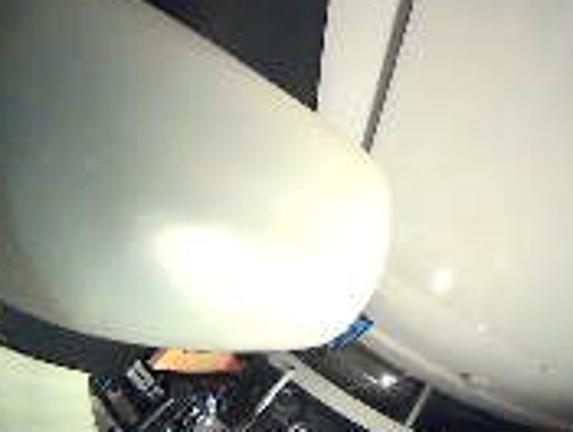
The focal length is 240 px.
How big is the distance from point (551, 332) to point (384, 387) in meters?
1.996

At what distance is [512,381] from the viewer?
0.653m

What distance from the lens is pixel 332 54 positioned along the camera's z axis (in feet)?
1.455

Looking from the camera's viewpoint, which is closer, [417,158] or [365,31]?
[365,31]

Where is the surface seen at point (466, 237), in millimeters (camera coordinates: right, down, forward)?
(395, 60, 467)

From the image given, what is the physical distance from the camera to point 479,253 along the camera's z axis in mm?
464

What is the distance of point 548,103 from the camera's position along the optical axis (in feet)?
0.680

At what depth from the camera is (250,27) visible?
309 millimetres

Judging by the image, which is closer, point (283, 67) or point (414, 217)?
point (283, 67)

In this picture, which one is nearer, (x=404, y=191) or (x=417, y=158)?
(x=417, y=158)

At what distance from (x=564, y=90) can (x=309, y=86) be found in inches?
18.91

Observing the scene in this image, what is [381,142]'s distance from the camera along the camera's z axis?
1.601 ft

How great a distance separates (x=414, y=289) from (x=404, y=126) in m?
0.540

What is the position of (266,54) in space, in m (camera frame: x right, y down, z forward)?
(-0.044, -0.262, 0.362)

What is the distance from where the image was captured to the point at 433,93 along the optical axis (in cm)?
34.2

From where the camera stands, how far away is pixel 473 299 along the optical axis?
0.560 metres

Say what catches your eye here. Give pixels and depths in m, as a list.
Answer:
- smooth white cup [558, 145]: 0.227 m

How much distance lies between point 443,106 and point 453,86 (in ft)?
0.132
